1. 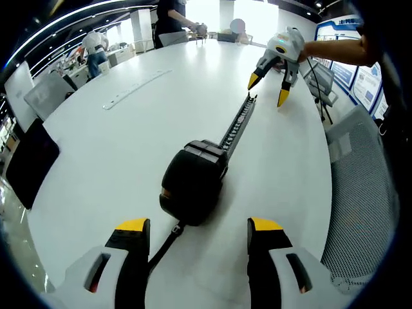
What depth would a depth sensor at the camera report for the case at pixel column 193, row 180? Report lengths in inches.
4.1 in
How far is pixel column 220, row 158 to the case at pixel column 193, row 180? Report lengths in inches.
1.2 in
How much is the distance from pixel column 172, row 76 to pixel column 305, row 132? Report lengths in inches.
17.8 in
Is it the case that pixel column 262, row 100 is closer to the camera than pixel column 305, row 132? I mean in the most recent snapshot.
no
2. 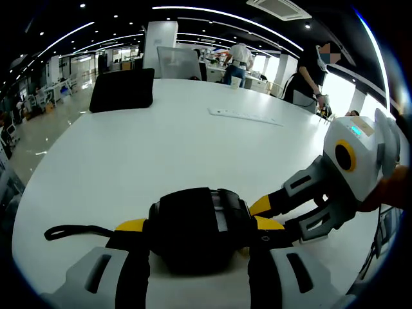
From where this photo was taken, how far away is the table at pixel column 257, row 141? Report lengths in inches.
12.9 in
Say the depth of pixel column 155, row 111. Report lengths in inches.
14.7 in
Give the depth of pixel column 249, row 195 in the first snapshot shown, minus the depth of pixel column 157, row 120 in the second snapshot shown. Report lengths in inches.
-5.9 in
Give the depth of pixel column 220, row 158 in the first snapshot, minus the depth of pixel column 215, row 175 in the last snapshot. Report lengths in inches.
-4.1 in
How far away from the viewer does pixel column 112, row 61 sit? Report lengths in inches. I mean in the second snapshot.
137.5 in
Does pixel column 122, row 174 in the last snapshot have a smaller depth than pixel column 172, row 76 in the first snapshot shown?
yes
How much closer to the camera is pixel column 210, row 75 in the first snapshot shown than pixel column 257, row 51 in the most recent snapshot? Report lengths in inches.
168.5 in
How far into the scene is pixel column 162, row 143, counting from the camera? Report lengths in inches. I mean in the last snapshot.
10.2 in
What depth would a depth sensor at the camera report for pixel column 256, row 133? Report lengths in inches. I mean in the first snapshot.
9.8 in
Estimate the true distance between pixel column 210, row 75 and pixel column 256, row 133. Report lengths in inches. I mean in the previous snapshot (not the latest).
12.1 in
